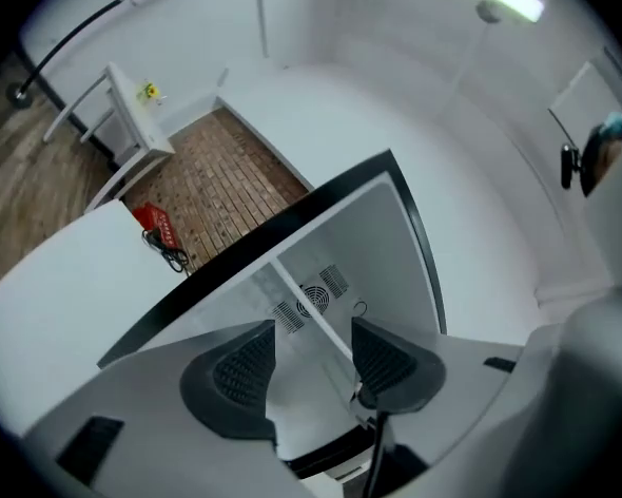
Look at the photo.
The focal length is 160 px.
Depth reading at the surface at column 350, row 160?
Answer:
91.8 centimetres
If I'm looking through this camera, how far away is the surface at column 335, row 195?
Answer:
14.2 centimetres
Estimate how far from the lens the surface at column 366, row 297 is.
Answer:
42.0 centimetres
